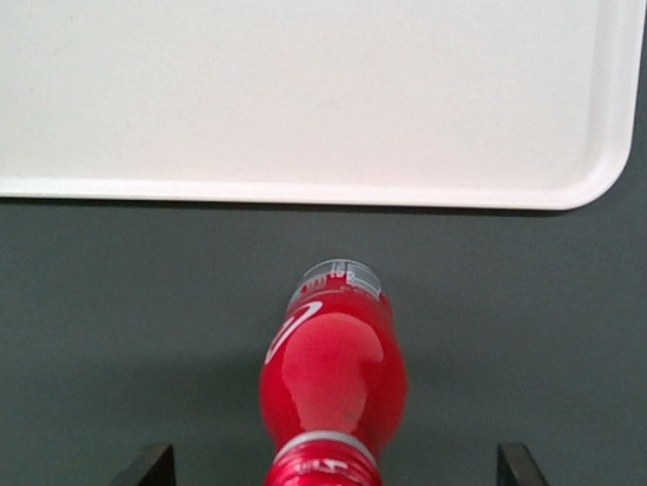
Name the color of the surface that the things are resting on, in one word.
Grey
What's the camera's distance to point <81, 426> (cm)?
31.1 centimeters
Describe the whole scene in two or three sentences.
A shiny red bottle with white markings is at the bottom center, on a dark grey surface. A large off-white tray with a rounded corner fills much of the top of the view. Two dark gripper tips show at the bottom edge, one on each side of the bottle.
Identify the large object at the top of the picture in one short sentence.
It is an off-white tray with a raised rim.
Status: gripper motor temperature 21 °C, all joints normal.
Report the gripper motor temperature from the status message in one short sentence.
The gripper motor temperature is 21 °C.
